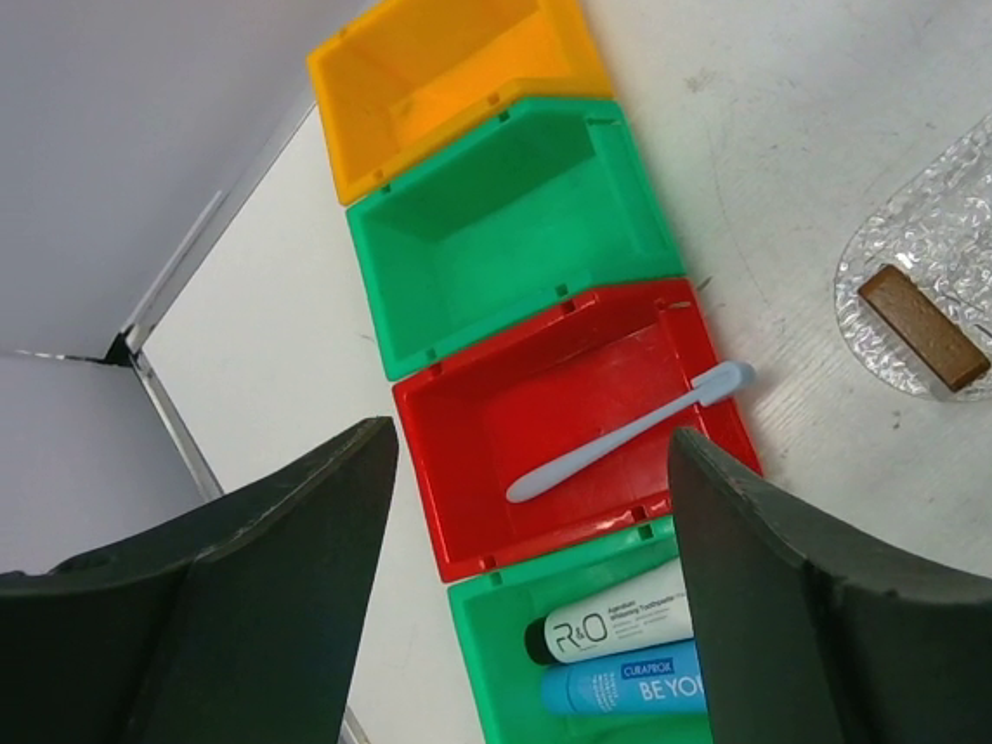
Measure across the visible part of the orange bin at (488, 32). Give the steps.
Actual size ≈ 18.2 cm
Edge pixels: (320, 106), (576, 0)
Size in pixels = √((576 − 320)² + (106 − 0)²) = 277 px
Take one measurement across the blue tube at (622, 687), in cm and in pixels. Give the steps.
Actual size ≈ 3.1 cm
Edge pixels: (621, 654), (624, 713)
Size in pixels = √((624 − 621)² + (713 − 654)²) = 59 px
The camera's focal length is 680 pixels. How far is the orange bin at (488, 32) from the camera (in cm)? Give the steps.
Depth = focal length × actual size / size in pixels = 680 × 18.2 / 277 = 44.7 cm
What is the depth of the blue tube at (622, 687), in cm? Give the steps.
Depth = focal length × actual size / size in pixels = 680 × 3.1 / 59 = 35.7 cm
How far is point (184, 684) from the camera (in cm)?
6.7
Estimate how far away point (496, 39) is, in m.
0.487
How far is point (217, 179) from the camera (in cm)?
62.6
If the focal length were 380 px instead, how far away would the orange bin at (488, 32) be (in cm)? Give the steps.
Depth = focal length × actual size / size in pixels = 380 × 18.2 / 277 = 25.0 cm
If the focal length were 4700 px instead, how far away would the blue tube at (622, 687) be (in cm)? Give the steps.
Depth = focal length × actual size / size in pixels = 4700 × 3.1 / 59 = 246.9 cm
